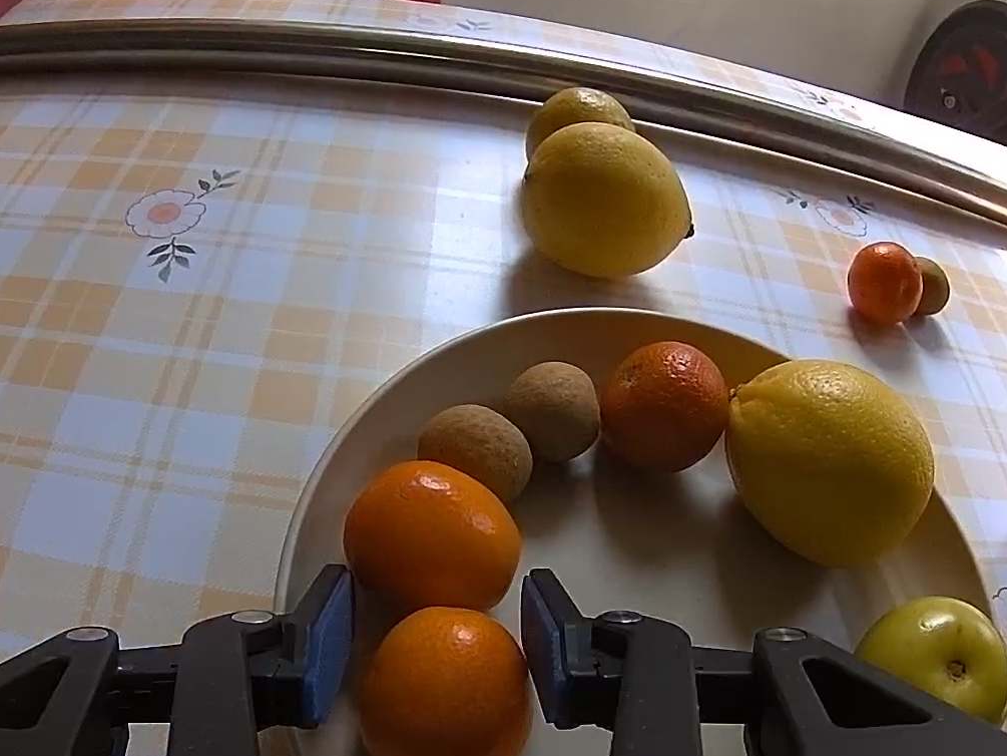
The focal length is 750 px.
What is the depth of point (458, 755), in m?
0.120
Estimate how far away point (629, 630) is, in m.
0.105
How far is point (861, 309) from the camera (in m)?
0.280
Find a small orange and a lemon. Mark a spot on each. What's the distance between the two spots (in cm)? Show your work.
Small orange: pixel (427, 535), depth ≈ 15.5 cm
Lemon: pixel (828, 458), depth ≈ 17.2 cm
Difference across the image ≈ 10.2 cm
Depth difference = 17.2 − 15.5 = 1.7 cm
Total distance = √(difference across the image² + depth difference²) = √(10.2² + 1.7²) = 10.3 cm
